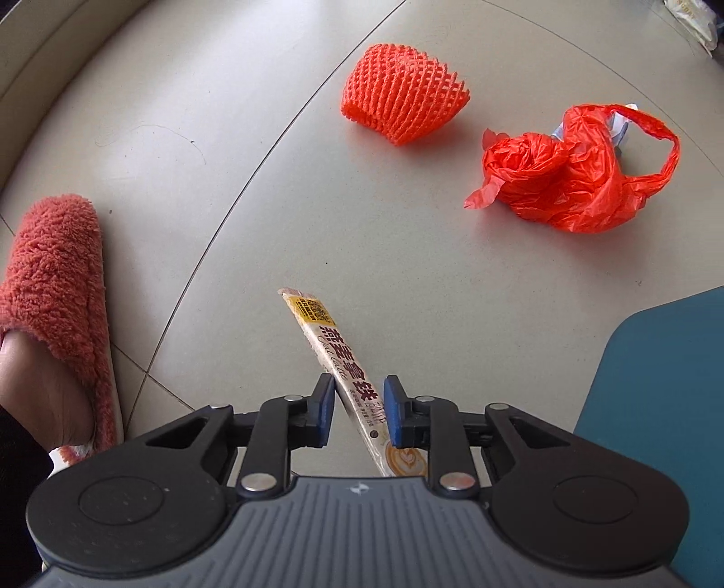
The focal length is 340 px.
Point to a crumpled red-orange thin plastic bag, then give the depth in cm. 575,177, 22.0 centimetres
